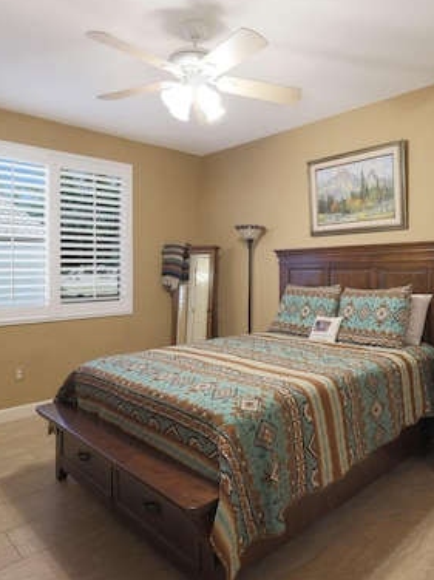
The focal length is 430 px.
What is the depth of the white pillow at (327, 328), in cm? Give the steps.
Opposite edges: (308, 339), (342, 318)
Actual size: about 29.8 cm
Size in pixels = sqrt((342 - 308)^2 + (339 - 318)^2) = 40 px
Distance from the camera = focal length * actual size / size in pixels = 430 * 29.8 / 40 = 320.4 cm
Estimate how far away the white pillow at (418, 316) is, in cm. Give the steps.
Opposite edges: (421, 293), (415, 346)
Actual size: about 38.9 cm
Size in pixels = sqrt((421 - 415)^2 + (346 - 293)^2) = 53 px
Distance from the camera = focal length * actual size / size in pixels = 430 * 38.9 / 53 = 315.6 cm
